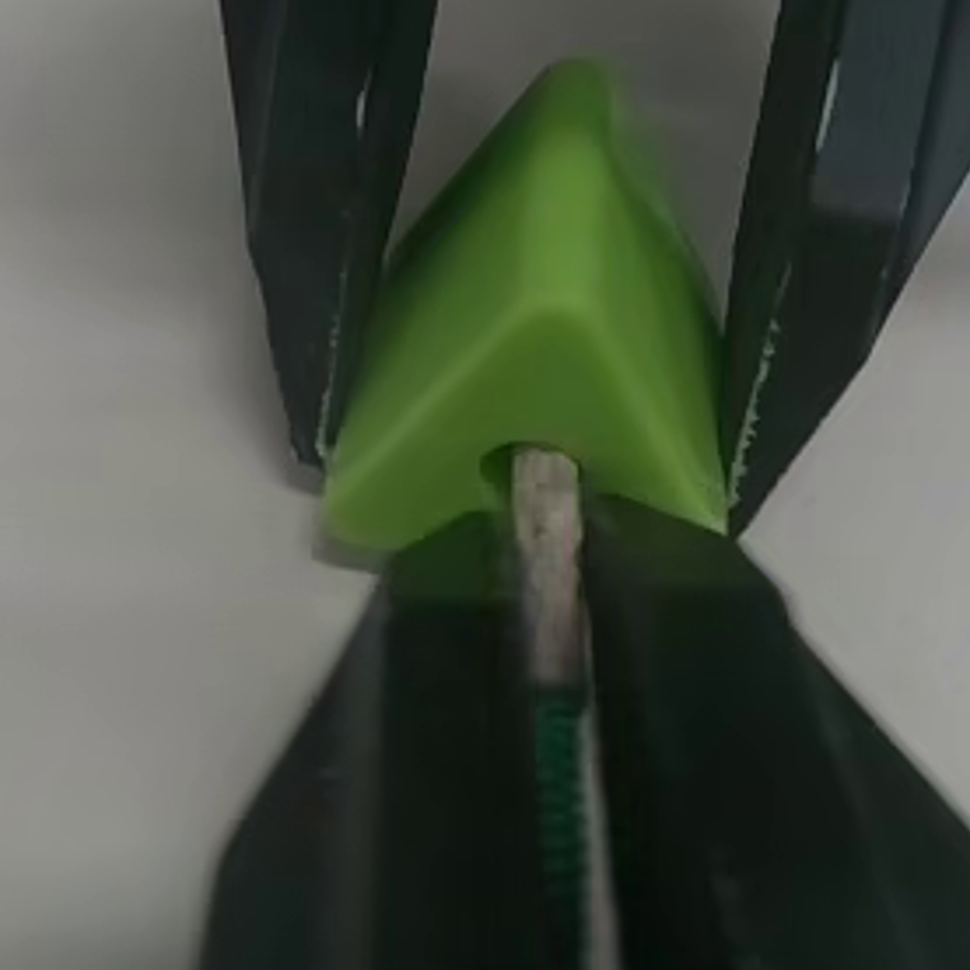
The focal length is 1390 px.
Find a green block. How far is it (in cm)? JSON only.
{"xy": [544, 320], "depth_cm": 9.6}
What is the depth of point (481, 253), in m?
0.105
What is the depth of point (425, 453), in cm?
10.1
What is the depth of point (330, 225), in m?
0.103
